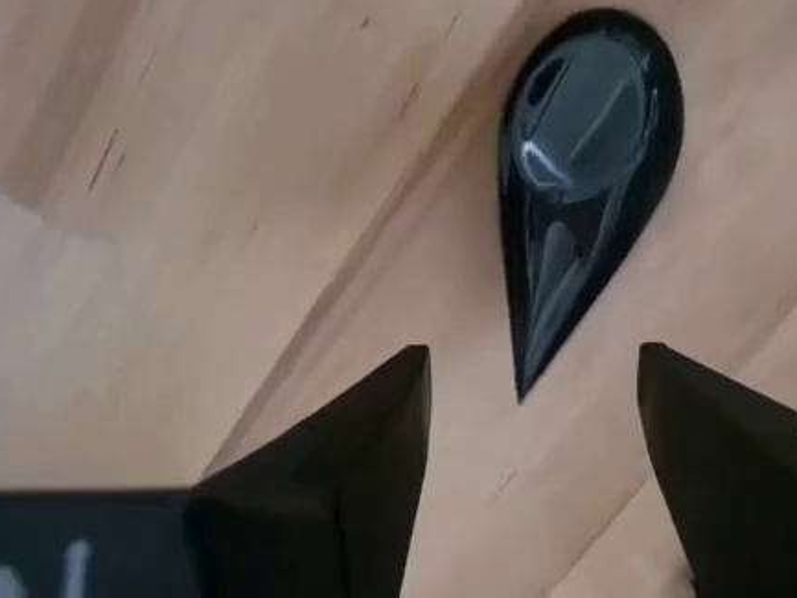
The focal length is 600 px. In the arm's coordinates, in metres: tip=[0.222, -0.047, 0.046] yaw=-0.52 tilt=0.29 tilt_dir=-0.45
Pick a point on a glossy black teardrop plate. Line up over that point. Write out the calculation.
Glossy black teardrop plate: pixel (593, 120)
Going straight down, the gripper lands at: (461, 274)
Offset right in the image ≈ 0.029 m
Offset up in the image ≈ 0.042 m
Image right, in the arm's axes = (cos(yaw), sin(yaw)) = (cos(-0.52), sin(-0.52)) = (0.868, -0.497)
Image up, in the arm's axes = (-sin(yaw), cos(yaw)) = (0.497, 0.868)
Move = offset right × image right + offset up × image up = 0.029 × (0.868, -0.497) + 0.042 × (0.497, 0.868) = (0.046, 0.022) m
New position = tip + move = (0.222, -0.047) + (0.046, 0.022) = (0.268, -0.025) m
Length of the move = √(0.046² + 0.022²) = 0.051 m
Already lined up (within 0.02 m)? 0.051 ≥ 0.02, so no
